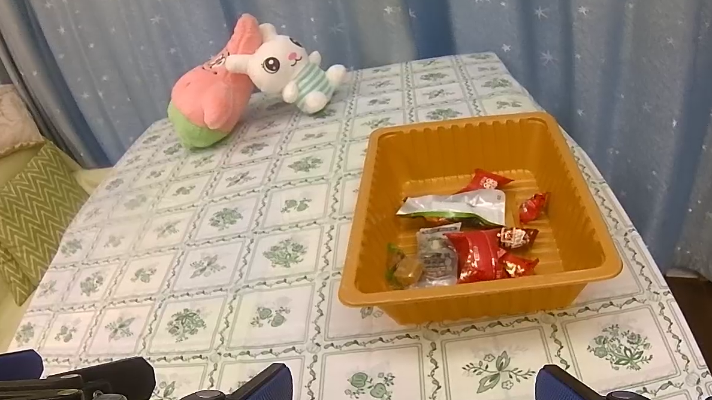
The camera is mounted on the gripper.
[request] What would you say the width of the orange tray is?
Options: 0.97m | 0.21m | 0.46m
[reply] 0.21m
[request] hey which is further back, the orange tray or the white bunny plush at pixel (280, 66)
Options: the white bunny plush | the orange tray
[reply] the white bunny plush
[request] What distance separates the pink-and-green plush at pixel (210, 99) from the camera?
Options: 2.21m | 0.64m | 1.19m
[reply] 0.64m
